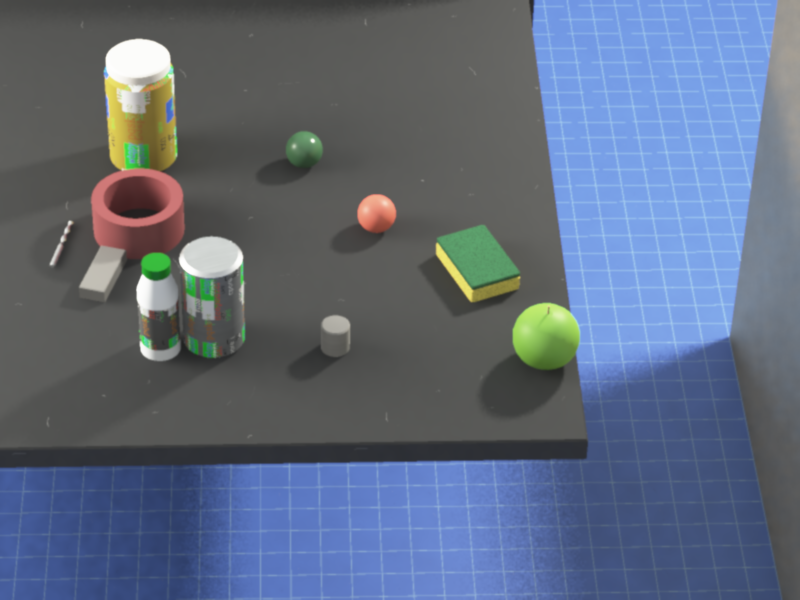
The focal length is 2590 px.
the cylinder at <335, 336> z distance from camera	2.76 metres
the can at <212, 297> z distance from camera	2.71 metres
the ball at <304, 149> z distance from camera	2.99 metres
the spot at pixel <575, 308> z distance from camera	3.79 metres
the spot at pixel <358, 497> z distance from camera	3.49 metres
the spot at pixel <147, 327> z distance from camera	2.75 metres
